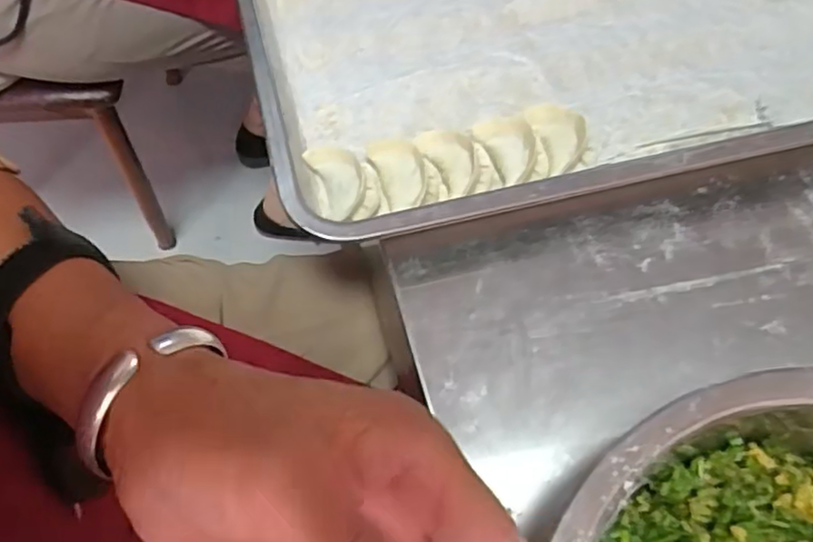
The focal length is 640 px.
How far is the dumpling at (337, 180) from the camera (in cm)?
39.6
